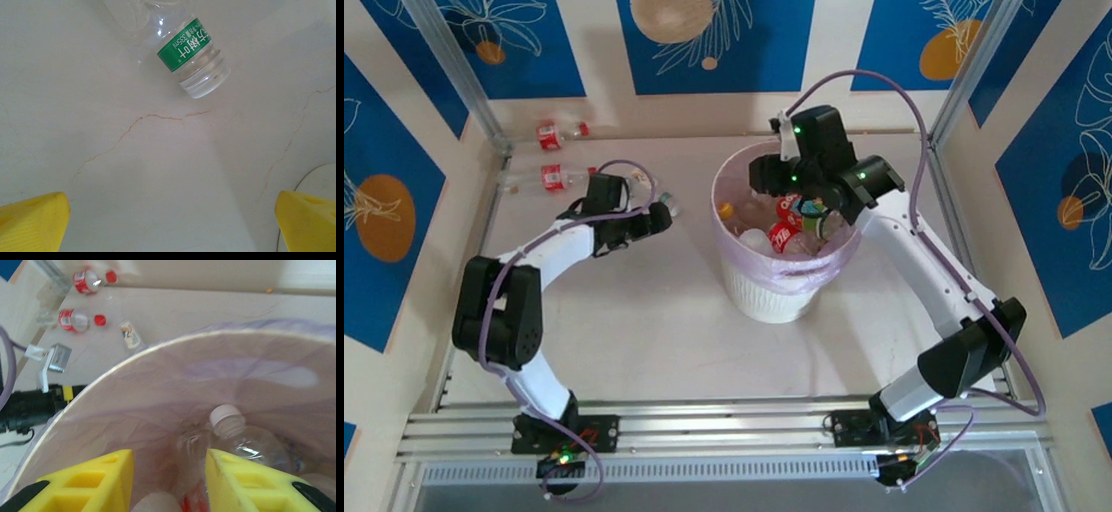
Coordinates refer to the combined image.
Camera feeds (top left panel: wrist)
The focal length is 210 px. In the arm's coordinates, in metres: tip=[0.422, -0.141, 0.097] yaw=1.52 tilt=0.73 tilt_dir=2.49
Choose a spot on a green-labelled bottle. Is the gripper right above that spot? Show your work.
Green-labelled bottle: at (186, 45)
Spot straight below the gripper: (127, 182)
Offset right in the picture ~ 0.028 m
Offset up in the picture ~ 0.097 m
Picture right, in the arm's axes = (cos(yaw), sin(yaw)) = (cos(1.52), sin(1.52)) = (0.051, 0.999)
Picture up, in the arm's axes = (-sin(yaw), cos(yaw)) = (-0.999, 0.051)
Move = offset right * picture right + offset up * picture up = 0.028 * (0.051, 0.999) + 0.097 * (-0.999, 0.051) = (-0.095, 0.033) m
Target = tip + move = (0.422, -0.141) + (-0.095, 0.033) = (0.327, -0.108) m
Length of the move = sqrt((-0.095)**2 + 0.033**2) = 0.101 m
Lined up (within 0.02 m)? 0.101 >= 0.02, so no
